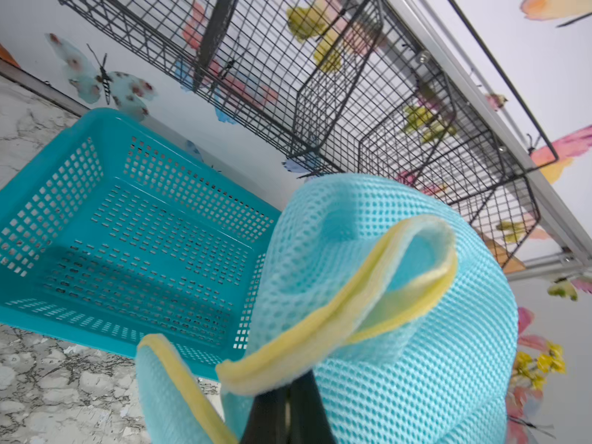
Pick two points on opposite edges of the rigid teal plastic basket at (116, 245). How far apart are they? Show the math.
True span ~ 26.9 cm
Edge pixels: (80, 343), (138, 124)
Span in pixels = sqrt((138 - 80)**2 + (343 - 124)**2) = 227 px
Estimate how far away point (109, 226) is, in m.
0.385
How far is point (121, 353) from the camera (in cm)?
26.2
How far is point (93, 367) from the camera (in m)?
0.324
